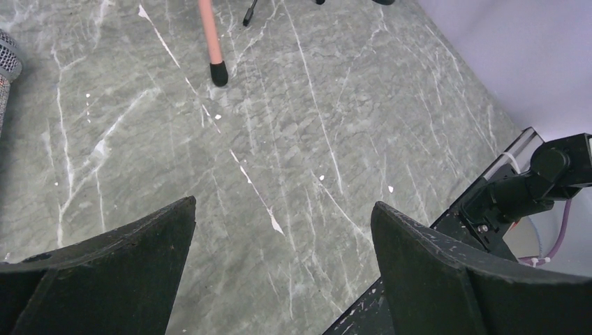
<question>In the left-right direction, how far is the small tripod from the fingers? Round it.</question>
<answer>left: 6 cm</answer>
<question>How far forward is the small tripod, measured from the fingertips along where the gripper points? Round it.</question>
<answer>approximately 35 cm</answer>
